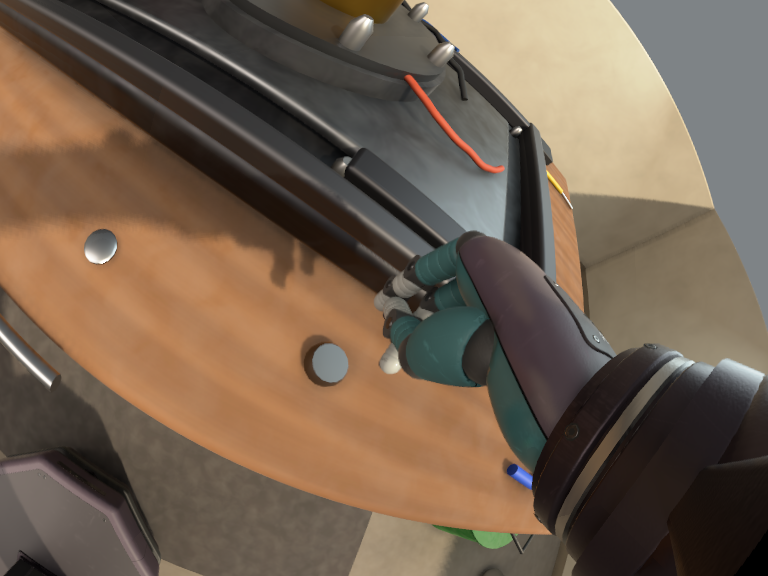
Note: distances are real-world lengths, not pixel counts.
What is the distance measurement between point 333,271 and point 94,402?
90.6cm

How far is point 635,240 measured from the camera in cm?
232.6

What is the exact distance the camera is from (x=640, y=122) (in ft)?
5.123

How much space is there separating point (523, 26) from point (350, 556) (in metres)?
2.868

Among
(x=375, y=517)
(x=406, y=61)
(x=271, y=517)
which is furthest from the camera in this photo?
(x=375, y=517)

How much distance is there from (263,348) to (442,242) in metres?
0.186

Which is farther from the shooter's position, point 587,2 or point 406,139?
point 587,2

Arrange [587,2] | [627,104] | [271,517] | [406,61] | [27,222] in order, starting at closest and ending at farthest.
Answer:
[27,222]
[406,61]
[271,517]
[587,2]
[627,104]

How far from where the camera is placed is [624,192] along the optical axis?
204.4 cm

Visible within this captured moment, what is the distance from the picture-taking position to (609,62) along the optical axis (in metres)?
1.359

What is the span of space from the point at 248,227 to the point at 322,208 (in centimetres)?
8.3

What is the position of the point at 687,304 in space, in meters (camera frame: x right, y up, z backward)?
(2.313, -0.126, -1.664)

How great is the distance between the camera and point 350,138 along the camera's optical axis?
284 millimetres

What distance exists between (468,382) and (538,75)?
7.775ft

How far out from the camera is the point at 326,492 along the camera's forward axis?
0.772ft

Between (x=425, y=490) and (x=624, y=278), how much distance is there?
297.4 centimetres

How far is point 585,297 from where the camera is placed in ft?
8.675

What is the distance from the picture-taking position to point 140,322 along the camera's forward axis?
0.197 meters

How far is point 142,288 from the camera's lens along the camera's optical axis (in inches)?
8.08

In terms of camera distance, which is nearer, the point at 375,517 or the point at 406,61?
the point at 406,61

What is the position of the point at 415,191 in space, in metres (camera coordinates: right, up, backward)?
(0.030, 0.091, -0.293)

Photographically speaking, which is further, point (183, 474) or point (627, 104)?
point (627, 104)

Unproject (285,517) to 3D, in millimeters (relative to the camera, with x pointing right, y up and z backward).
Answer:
(-316, -737, -812)
